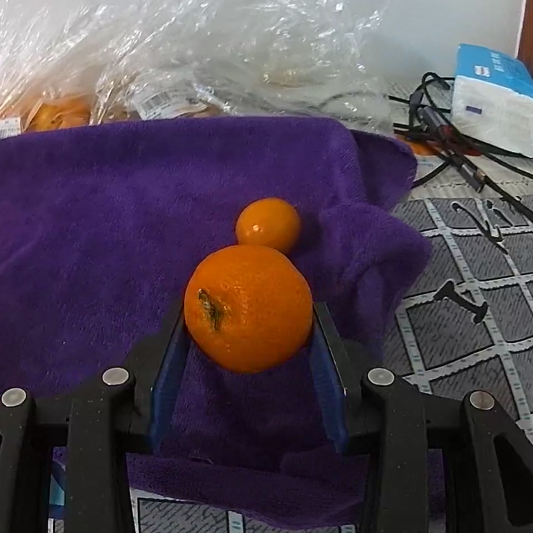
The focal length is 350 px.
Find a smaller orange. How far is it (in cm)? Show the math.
Location: (270, 221)
Endpoints: (239, 216), (300, 229)
Apparent size = √((300 − 239)² + (229 − 216)²) = 62 px
Physical size ≈ 3.0 cm
Distance from the camera = focal length × physical size ÷ apparent size = 350 × 3.0 ÷ 62 = 16.9 cm
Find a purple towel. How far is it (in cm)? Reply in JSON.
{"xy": [92, 226], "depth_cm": 20.5}
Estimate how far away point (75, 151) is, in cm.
24.0
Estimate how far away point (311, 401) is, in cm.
12.4
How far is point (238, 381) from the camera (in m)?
0.134
